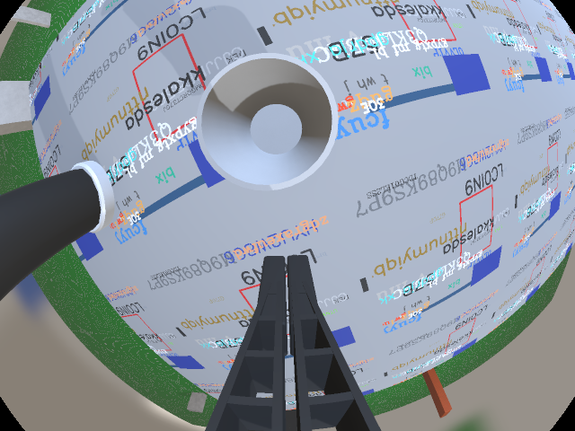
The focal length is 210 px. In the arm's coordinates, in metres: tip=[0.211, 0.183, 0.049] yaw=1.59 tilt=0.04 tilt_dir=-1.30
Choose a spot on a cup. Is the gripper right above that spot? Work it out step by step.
Cup: pixel (267, 121)
Going straight down, the gripper lands at: (288, 208)
Error right in the picture ≈ -0.017 m
Error up in the picture ≈ 0.077 m
Picture right, in the arm's axes = (cos(yaw), sin(yaw)) = (cos(1.59), sin(1.59)) = (-0.019, 1.000)
Picture up, in the arm's axes = (-sin(yaw), cos(yaw)) = (-1.000, -0.019)
Move = error right × picture right + error up × picture up = -0.017 × (-0.019, 1.000) + 0.077 × (-1.000, -0.019) = (-0.077, -0.018) m
Target = tip + move = (0.211, 0.183) + (-0.077, -0.018) = (0.134, 0.165) m
Distance to move = √((-0.077)² + (-0.018)²) = 0.079 m
Lined up (within 0.02 m)? 0.079 ≥ 0.02, so no
